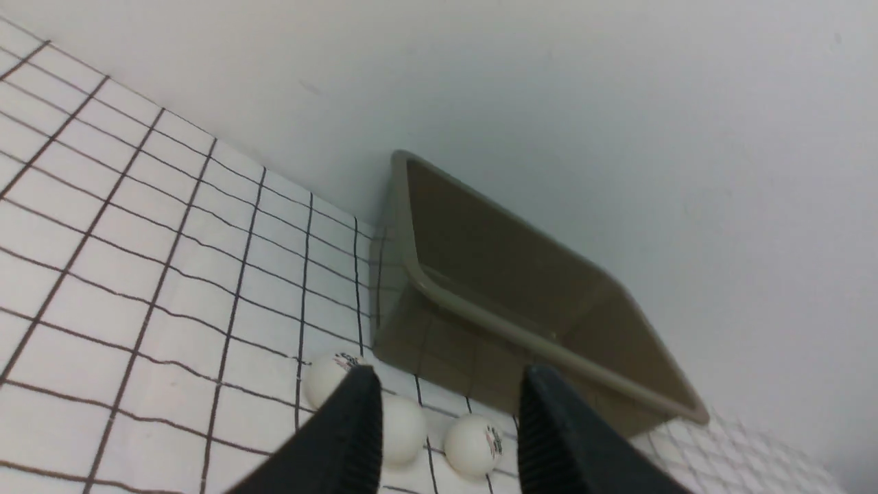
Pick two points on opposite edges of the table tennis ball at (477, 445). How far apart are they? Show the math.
Physical size ≈ 3.7 cm
Endpoints: (444, 445), (502, 445)
Apparent size = 502 − 444 = 58 px
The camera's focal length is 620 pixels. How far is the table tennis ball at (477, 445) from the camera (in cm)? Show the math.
Distance = focal length × physical size ÷ apparent size = 620 × 3.7 ÷ 58 = 39.6 cm
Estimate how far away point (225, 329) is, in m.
0.379
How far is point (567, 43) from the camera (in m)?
0.537
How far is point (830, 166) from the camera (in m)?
0.618
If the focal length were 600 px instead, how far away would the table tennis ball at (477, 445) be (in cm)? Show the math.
Distance = focal length × physical size ÷ apparent size = 600 × 3.7 ÷ 58 = 38.3 cm
